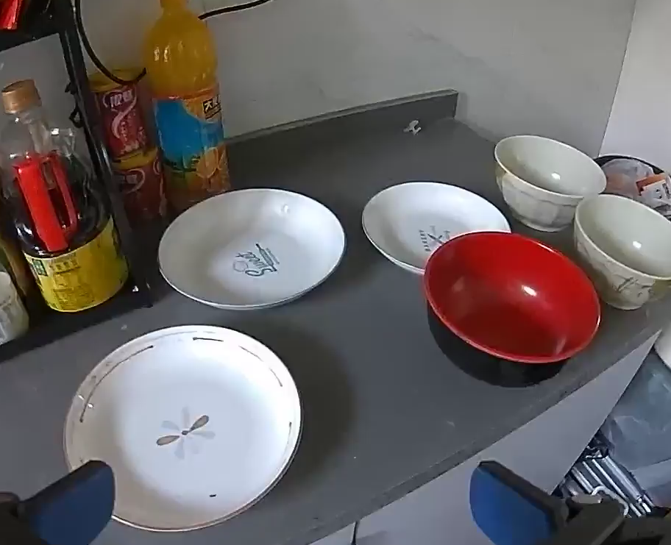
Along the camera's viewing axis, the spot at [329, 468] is 0.41 m out.
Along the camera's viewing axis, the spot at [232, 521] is 0.38 m out.
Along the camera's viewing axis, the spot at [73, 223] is 0.47 m out.
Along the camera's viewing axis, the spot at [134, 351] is 0.46 m out.
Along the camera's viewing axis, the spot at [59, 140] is 0.43 m out.
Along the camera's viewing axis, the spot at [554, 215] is 0.62 m out.
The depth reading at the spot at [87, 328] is 0.52 m.
